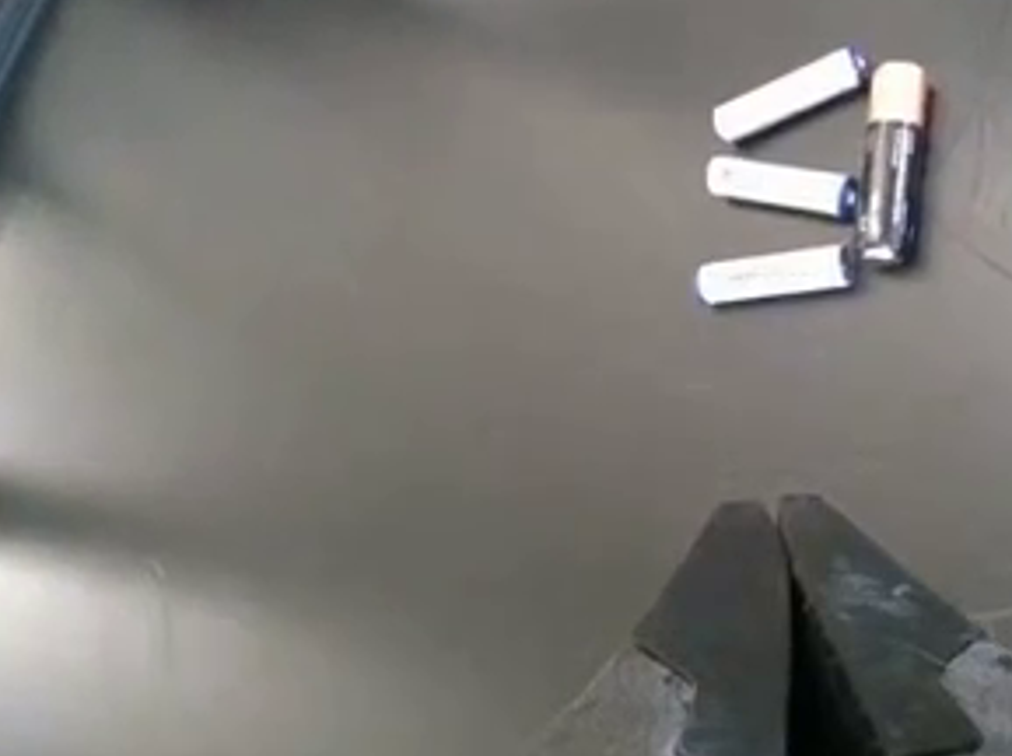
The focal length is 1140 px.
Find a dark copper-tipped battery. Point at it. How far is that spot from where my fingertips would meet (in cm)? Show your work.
Where the fingertips would meet: at (760, 555), depth ≈ 10.9 cm
Dark copper-tipped battery: at (891, 211), depth ≈ 27.7 cm
Forward = object depth − fingertip depth = 27.7 − 10.9 = 16.8 cm
Right of the fingertips ≈ 4.8 cm
Down from the fingertips ≈ -5.5 cm
Straight-line distance = √(forward² + right² + down²) = √(16.8² + 4.8² + (-5.5)²) = 18.3 cm
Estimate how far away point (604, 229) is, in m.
0.338
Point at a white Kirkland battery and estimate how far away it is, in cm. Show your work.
Pixel: (807, 271)
Edge pixels: (697, 287), (857, 265)
Size in the image = √((857 − 697)² + (287 − 265)²) = 162 px
Real size ≈ 4.4 cm
Depth = focal length × real size / size in the image = 1140 × 4.4 / 162 = 31.0 cm
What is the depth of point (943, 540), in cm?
26.1
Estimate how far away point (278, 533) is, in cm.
38.5
